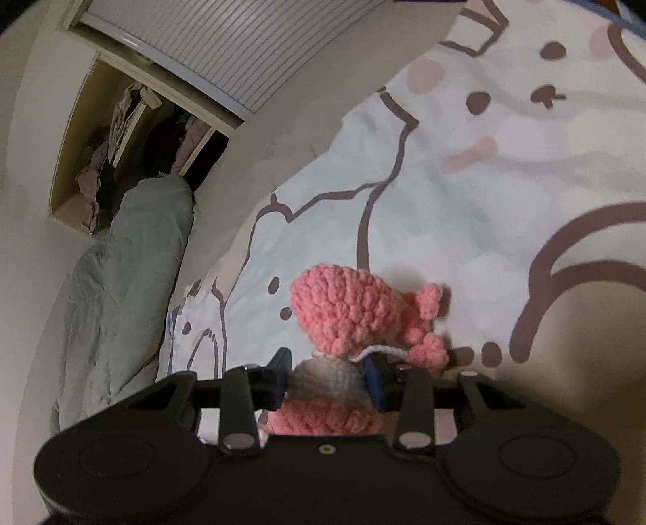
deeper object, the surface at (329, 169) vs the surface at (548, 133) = The surface at (329, 169).
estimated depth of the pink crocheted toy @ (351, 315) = 5.1 inches.
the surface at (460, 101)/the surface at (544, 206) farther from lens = The surface at (460, 101).
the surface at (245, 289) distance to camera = 14.3 inches.
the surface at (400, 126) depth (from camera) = 10.2 inches.
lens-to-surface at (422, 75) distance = 9.6 inches.
